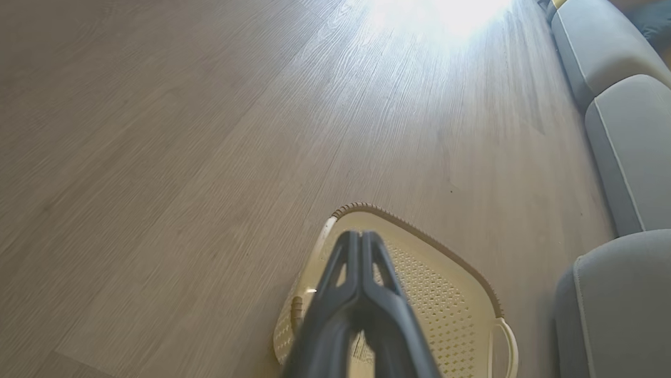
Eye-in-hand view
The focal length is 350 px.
| farther one between the spot at [197, 47] and the spot at [70, 93] | the spot at [197, 47] |
| the spot at [641, 98] → the spot at [471, 57] length | 72.5 centimeters |
| greater camera distance (the spot at [471, 57], the spot at [520, 67]) | the spot at [520, 67] |
| range the spot at [611, 220] to the spot at [197, 47] | 144.9 centimeters |
| closer: the spot at [611, 220] or the spot at [532, 319] | the spot at [532, 319] |
| the spot at [641, 98] range from camera | 130.0 centimeters |
| the spot at [532, 319] → the spot at [520, 67] length | 132.8 centimeters |
